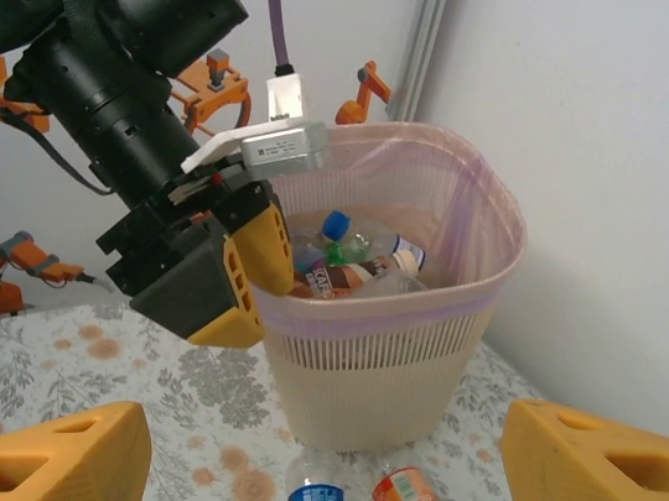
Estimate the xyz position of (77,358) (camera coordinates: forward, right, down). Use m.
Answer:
(0.625, -0.335, 0.141)

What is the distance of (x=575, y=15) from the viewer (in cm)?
67.6

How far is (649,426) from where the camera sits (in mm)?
654

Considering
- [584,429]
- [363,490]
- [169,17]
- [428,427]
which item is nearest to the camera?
[584,429]

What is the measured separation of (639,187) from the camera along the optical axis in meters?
0.632

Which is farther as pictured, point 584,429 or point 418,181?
point 418,181

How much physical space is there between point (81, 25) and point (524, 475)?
0.275 m

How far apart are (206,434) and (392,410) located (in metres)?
0.221

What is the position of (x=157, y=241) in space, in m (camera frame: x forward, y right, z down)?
(0.250, -0.091, -0.004)

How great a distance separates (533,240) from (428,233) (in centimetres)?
25.2

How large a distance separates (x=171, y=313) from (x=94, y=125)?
112mm

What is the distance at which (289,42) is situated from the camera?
0.747m

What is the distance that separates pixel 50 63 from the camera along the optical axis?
0.838 feet

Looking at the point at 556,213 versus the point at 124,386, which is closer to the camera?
the point at 124,386

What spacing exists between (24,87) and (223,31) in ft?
0.385

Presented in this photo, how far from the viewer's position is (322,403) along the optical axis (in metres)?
0.484

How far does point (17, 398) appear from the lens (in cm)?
55.7

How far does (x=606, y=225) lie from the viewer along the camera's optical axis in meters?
0.674

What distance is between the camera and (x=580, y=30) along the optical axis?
26.44 inches

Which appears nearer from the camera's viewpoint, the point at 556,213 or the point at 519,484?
the point at 519,484

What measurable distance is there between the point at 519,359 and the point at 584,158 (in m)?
0.340

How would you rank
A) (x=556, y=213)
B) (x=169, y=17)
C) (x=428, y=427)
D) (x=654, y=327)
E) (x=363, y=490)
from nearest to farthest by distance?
(x=169, y=17)
(x=363, y=490)
(x=428, y=427)
(x=654, y=327)
(x=556, y=213)

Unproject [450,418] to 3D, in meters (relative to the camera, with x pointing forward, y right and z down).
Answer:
(0.659, 0.155, 0.226)
